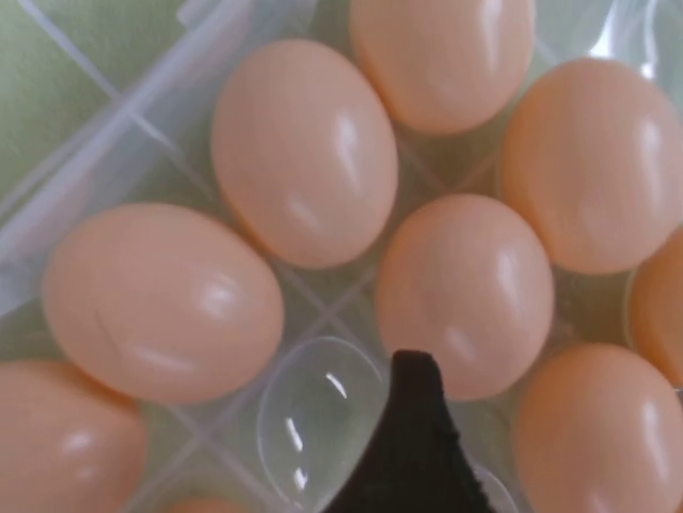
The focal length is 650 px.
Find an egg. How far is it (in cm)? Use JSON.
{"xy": [465, 295], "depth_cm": 14.6}
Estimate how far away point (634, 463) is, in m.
0.15
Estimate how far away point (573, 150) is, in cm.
14.8
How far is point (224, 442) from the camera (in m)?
0.19
